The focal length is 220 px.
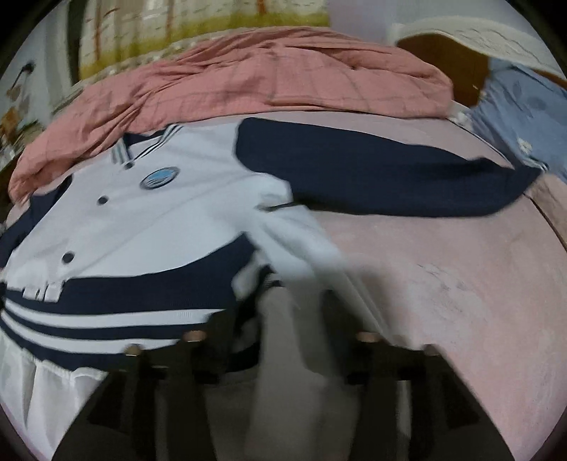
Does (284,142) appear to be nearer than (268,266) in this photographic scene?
No

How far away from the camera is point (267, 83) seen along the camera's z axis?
0.410 meters

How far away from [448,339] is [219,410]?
0.452 feet

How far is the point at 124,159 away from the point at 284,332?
0.455 m

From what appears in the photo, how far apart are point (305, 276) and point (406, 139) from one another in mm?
361

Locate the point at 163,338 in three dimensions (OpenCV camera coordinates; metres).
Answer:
(-0.072, 0.060, 0.107)

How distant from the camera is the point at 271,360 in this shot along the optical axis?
93mm

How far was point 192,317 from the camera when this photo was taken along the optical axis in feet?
0.385

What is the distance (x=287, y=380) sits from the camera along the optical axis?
0.086 meters

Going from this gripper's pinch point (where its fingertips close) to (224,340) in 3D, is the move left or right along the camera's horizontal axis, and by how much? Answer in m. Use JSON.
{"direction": "left", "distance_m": 0.023}

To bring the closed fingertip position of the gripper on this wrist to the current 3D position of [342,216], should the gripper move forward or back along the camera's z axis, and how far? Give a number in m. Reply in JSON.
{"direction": "forward", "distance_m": 0.050}

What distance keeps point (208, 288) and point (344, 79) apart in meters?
0.558

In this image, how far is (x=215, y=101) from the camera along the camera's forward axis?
1.376 feet

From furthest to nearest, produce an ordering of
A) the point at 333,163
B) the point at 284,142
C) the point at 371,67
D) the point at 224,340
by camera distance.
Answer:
the point at 371,67 → the point at 284,142 → the point at 333,163 → the point at 224,340

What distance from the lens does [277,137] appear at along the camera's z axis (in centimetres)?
29.6

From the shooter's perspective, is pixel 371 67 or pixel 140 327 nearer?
pixel 140 327

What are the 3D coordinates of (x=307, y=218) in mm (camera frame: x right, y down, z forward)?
(17, -14, 156)

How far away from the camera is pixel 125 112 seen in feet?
1.405

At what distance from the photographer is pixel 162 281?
136mm

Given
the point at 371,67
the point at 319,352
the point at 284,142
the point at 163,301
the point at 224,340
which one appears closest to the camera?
the point at 224,340

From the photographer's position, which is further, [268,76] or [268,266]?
[268,76]

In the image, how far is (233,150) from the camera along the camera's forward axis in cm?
29.3

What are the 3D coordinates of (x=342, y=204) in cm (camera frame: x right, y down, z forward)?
(5.1, -3.0, 18.2)

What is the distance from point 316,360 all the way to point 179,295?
0.094 metres

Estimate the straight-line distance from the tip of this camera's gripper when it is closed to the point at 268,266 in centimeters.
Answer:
2.2

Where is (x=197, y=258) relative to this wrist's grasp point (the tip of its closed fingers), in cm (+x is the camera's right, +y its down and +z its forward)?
(-6.3, -2.3, 2.0)

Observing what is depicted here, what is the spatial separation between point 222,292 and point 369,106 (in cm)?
51.4
